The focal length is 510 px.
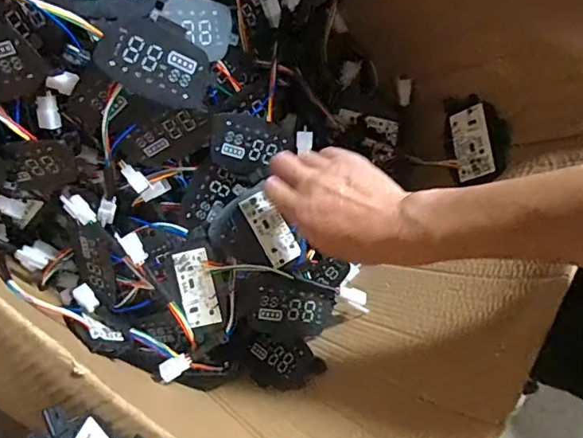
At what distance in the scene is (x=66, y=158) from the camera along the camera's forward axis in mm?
470

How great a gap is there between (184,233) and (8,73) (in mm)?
234

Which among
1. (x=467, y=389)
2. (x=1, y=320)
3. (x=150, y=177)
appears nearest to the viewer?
(x=1, y=320)

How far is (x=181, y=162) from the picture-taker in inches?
21.69

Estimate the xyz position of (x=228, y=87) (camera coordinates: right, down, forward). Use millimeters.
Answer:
(-68, -142, 537)

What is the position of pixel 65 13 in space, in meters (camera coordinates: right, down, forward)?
(-0.196, -0.178, 0.420)

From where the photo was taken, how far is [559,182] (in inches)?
13.22

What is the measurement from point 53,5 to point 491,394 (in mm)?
472

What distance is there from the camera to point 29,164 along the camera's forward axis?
18.59 inches

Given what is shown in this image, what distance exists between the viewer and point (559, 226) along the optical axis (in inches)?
13.15

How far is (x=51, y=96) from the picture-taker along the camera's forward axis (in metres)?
0.46

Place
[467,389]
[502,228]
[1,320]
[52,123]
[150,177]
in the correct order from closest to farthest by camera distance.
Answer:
[1,320], [502,228], [467,389], [52,123], [150,177]

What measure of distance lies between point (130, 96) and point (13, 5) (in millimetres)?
123

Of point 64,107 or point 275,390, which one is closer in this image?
point 64,107

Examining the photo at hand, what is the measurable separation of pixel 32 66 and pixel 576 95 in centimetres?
50.5

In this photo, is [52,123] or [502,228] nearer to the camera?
[502,228]

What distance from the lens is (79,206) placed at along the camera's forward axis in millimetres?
524

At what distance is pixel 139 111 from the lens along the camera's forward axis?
486 millimetres

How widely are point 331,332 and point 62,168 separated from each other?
1.121 ft

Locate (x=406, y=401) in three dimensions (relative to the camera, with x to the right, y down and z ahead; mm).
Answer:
(96, 155, 447)

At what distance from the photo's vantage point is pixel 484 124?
57.3 cm

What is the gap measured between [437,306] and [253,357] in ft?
0.70

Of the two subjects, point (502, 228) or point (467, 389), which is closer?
point (502, 228)
